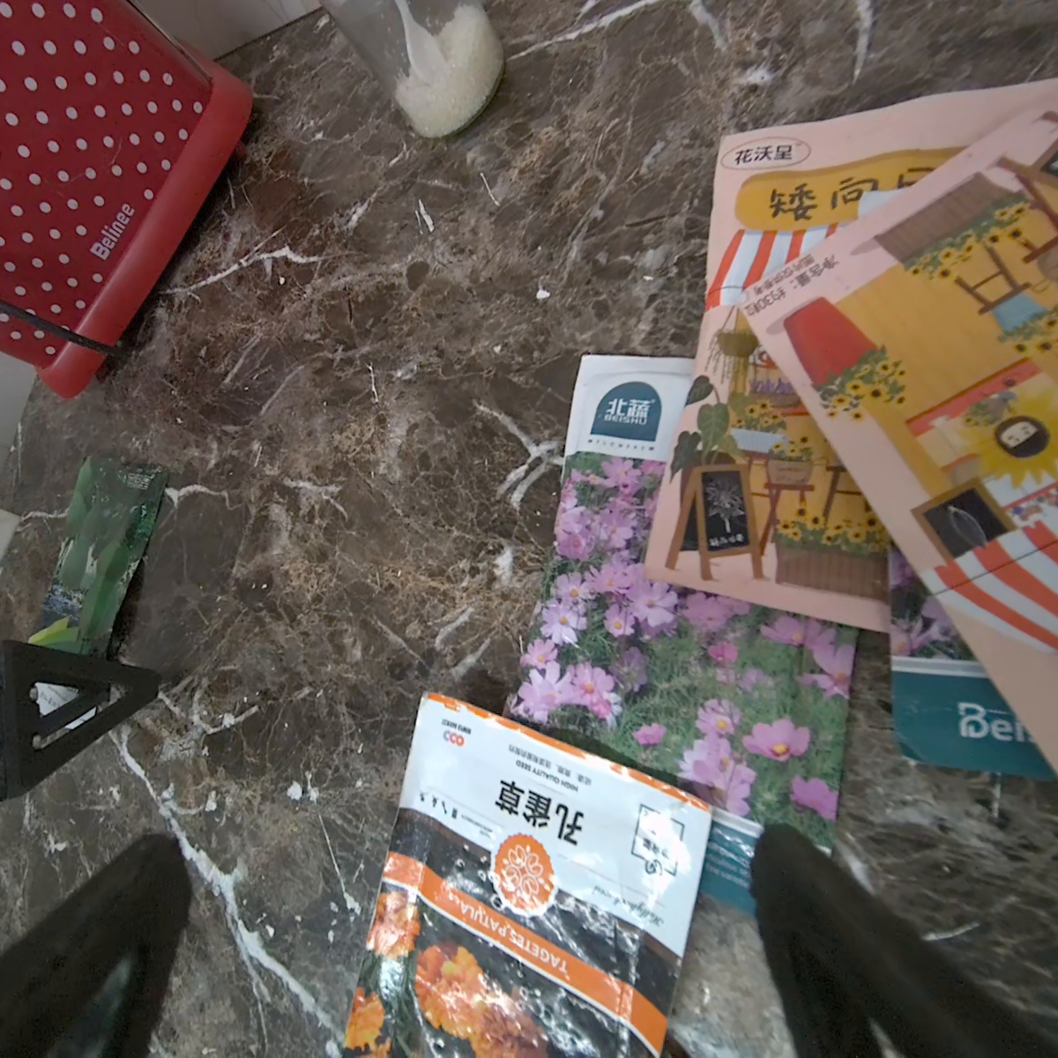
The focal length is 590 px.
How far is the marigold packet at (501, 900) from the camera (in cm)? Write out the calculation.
Physical size ≈ 11.1 cm
Opposite edges: (383, 873), (684, 942)
Apparent size = √((684 − 383)² + (942 − 873)²) = 309 px
Distance = focal length × physical size ÷ apparent size = 590 × 11.1 ÷ 309 = 21.2 cm
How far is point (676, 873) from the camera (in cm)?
18.4
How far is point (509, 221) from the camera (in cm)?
30.2
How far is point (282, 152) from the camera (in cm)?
43.9
